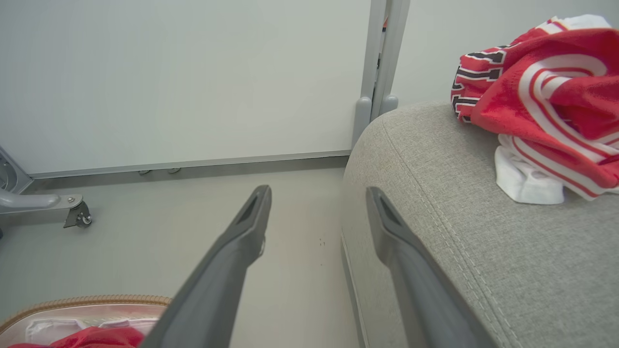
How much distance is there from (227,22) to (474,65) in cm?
44.2

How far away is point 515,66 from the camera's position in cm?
18.4

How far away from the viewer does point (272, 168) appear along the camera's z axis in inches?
28.98

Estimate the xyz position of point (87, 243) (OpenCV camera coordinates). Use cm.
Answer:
(-53.8, 17.2, 55.4)

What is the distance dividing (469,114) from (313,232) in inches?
16.36

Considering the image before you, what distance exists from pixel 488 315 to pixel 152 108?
67.6cm

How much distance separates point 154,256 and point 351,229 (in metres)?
0.461

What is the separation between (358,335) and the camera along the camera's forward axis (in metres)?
0.403

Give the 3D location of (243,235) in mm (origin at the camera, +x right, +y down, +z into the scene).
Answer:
(-22, 21, 80)

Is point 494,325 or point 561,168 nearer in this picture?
point 494,325

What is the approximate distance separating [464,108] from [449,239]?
0.136m

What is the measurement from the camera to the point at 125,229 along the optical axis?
58.2 cm

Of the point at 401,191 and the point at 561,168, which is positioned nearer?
the point at 561,168

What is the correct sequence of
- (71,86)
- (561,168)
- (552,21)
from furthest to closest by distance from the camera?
(71,86)
(552,21)
(561,168)

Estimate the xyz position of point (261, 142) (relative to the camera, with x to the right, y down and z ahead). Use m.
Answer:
(-0.129, -0.080, 0.641)

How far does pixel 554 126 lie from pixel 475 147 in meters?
0.062

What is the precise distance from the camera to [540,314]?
5.10 inches

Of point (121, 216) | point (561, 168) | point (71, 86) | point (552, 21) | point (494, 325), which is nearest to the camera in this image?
point (494, 325)

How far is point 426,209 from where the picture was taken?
0.208 m

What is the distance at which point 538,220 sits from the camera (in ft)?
0.536

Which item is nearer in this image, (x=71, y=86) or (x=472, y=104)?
(x=472, y=104)

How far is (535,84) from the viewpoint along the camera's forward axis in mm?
172

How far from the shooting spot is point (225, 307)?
0.065m
